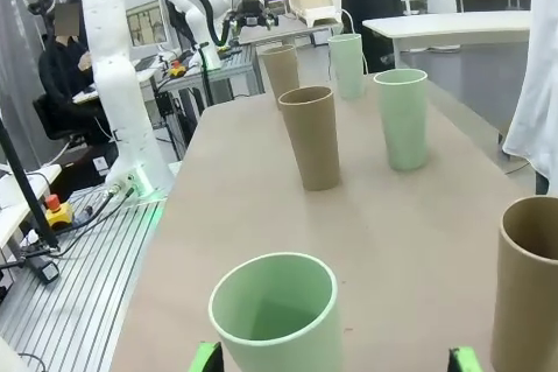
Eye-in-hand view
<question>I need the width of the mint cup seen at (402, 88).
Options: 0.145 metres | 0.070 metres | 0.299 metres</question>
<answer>0.070 metres</answer>
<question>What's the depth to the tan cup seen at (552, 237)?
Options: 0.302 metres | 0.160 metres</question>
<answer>0.302 metres</answer>
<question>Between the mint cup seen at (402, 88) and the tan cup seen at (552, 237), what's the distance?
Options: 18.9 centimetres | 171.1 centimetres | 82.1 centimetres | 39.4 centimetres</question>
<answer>39.4 centimetres</answer>
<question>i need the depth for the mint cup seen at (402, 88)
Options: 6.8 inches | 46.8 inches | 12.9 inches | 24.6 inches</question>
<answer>24.6 inches</answer>
